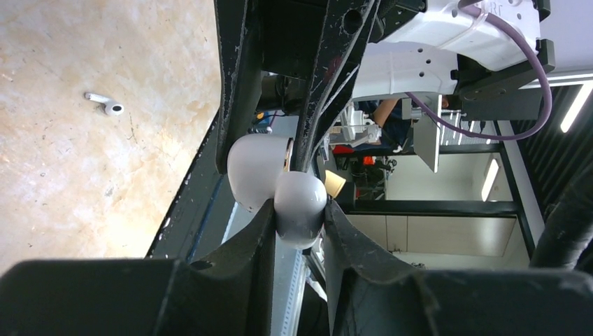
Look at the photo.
<question>How far is the spot at (36, 208) from where the picture was taken?
[1] 22.6 cm
[2] 14.1 cm</question>
<answer>1</answer>
<question>the depth at the spot at (270, 180)?
[1] 22.6 cm
[2] 13.6 cm
[3] 37.7 cm</question>
<answer>2</answer>
<question>how far the spot at (210, 105) from the spot at (536, 22)
[1] 41.4 cm
[2] 89.4 cm
[3] 192.6 cm</question>
<answer>1</answer>
<question>Which is farther from the spot the photo was taken from, the spot at (496, 193) or the spot at (536, 22)?
[1] the spot at (536, 22)
[2] the spot at (496, 193)</question>
<answer>2</answer>
<question>Work out how far the spot at (210, 105) is from the camera's viewpoint.
[1] 44.5 cm
[2] 21.1 cm
[3] 10.0 cm
[4] 4.8 cm</question>
<answer>1</answer>
<question>I need the actual distance from the spot at (496, 193) to the spot at (36, 208), not the on-screen one.
[1] 320.8 cm
[2] 507.5 cm</question>
<answer>2</answer>
<question>From where the camera stands, is the spot at (204, 175) or the spot at (52, 68) closer?
[1] the spot at (52, 68)
[2] the spot at (204, 175)</question>
<answer>1</answer>
